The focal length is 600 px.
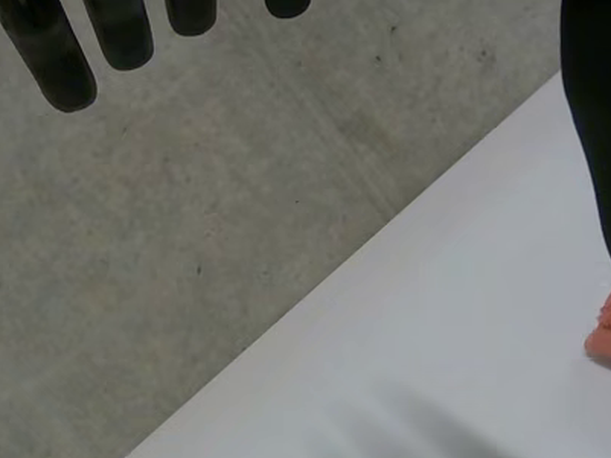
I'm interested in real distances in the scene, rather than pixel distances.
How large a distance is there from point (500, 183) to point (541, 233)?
0.470ft

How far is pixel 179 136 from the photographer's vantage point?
63.2cm

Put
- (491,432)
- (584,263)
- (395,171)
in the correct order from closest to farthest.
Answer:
1. (491,432)
2. (584,263)
3. (395,171)

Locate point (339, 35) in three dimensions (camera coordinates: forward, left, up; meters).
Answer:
(0.674, -0.037, 0.216)

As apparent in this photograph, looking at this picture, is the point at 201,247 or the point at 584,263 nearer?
the point at 584,263

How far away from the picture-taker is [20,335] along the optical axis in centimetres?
59.8

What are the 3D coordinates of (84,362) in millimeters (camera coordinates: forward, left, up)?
(615, 229, -139)

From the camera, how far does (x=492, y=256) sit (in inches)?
16.74

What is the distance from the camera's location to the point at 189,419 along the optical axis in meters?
0.584

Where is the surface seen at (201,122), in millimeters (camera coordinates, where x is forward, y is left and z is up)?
(638, 110, 113)

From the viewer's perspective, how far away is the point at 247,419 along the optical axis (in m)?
0.479

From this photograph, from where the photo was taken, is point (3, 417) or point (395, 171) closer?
point (3, 417)

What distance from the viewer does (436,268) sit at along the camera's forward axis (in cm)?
47.6

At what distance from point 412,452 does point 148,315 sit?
1.305 feet

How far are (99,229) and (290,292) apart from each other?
0.214 m

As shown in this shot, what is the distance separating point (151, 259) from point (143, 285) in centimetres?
2.8

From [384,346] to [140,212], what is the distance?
0.321m

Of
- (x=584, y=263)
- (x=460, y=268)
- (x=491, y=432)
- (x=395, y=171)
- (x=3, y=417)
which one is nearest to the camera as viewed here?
(x=491, y=432)

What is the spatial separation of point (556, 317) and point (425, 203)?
1.149 feet

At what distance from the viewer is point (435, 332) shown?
1.273ft

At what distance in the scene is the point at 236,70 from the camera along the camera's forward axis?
646 millimetres

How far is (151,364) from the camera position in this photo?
63.2 cm

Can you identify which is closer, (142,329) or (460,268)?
(460,268)
